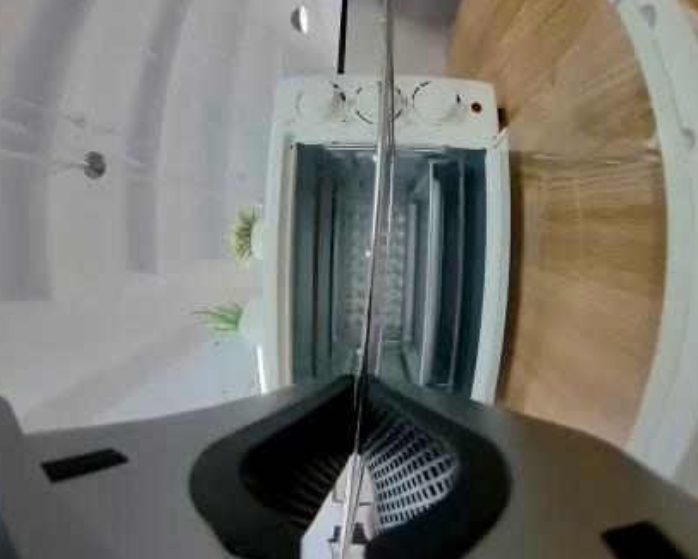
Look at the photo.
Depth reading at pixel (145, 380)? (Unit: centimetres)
about 125.8 centimeters
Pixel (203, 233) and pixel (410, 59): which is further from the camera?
pixel (203, 233)
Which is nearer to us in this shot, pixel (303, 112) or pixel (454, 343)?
pixel (303, 112)
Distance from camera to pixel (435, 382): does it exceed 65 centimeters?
no
